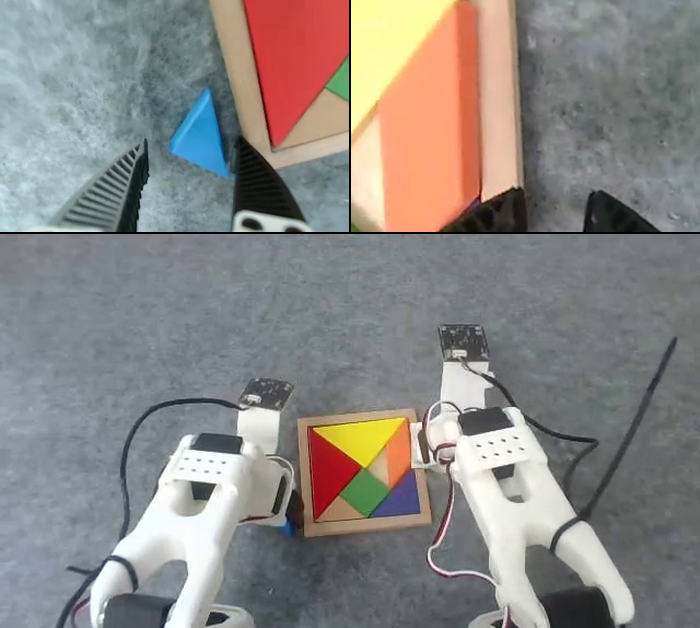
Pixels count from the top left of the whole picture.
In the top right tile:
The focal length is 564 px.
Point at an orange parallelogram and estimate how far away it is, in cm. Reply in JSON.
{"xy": [428, 134], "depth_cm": 14.3}
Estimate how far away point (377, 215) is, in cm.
16.1
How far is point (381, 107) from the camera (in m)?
0.147
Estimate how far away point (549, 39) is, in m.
0.151
